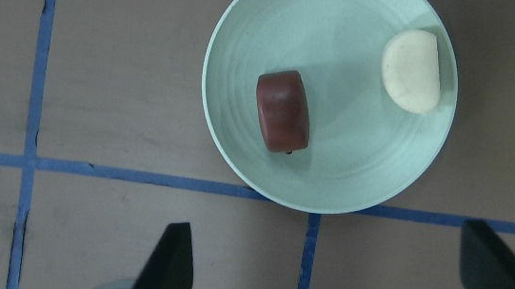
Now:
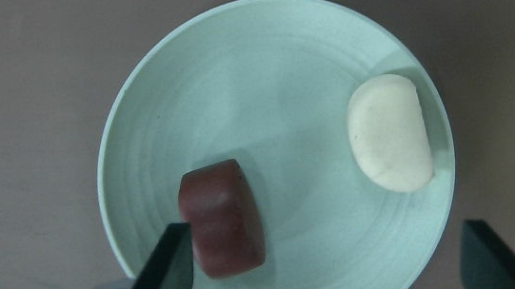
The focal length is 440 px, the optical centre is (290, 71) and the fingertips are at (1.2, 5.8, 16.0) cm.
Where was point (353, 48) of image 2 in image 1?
[395, 8]
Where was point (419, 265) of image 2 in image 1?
[418, 171]
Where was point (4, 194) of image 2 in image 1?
[132, 70]
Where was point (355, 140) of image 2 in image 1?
[386, 69]
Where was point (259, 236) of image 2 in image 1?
[307, 128]
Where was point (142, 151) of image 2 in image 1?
[232, 55]
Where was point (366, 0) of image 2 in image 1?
out of view
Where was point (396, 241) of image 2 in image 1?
[404, 155]
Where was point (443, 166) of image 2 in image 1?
[447, 103]
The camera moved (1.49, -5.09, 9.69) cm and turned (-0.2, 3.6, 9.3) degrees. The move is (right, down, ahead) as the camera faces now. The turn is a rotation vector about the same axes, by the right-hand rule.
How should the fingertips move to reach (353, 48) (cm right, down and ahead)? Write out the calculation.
Same point in image 1: (395, 8)
Lens distortion: small
Corrected for the turn = (395, 8) rotated by (0.2, -3.6, -9.3) degrees = (355, -7)
Shift in y = -7 - 48 = -55 px
Pixels from centre = -7 - 71 = -78 px
Depth = (focal length * move down - pixels from centre * move ahead) / shift = (440 * (-5.09) - (-78) * 9.69) / (-55) = (-2239.6 - (-755.82)) / (-55) = -1483.78 / (-55) = 27.0 cm
Right of the camera = (x - centre x) * depth / focal length = (353 - 290) * 27.0 / 440 = 3.9 cm
Down from the camera = (y - centre y) * depth / focal length = (48 - 71) * 27.0 / 440 = -1.4 cm
Offset = (right, down, depth) - fingertips = (3.9, -1.4, 27.0) - (1.2, 5.8, 16.0) = (2.7, -7.2, 11.0) cm
Would the fingertips close on that exact spot? no
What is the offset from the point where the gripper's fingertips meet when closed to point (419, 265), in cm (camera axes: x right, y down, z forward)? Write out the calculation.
Same point in image 1: (418, 171)
Lens distortion: small
Corrected for the turn = (418, 171) rotated by (0.2, -3.6, -9.3) degrees = (403, 148)
Shift in y = 148 - 265 = -117 px
Pixels from centre = 148 - 71 = 77 px
Depth = (focal length * move down - pixels from centre * move ahead) / shift = (440 * (-5.09) - 77 * 9.69) / (-117) = (-2239.6 - 746.13) / (-117) = -2985.73 / (-117) = 25.5 cm
Right of the camera = (x - centre x) * depth / focal length = (419 - 290) * 25.5 / 440 = 7.5 cm
Down from the camera = (y - centre y) * depth / focal length = (265 - 71) * 25.5 / 440 = 11.2 cm
Offset = (right, down, depth) - fingertips = (7.5, 11.2, 25.5) - (1.2, 5.8, 16.0) = (6.3, 5.4, 9.5) cm
Would the fingertips close on that exact spot? no
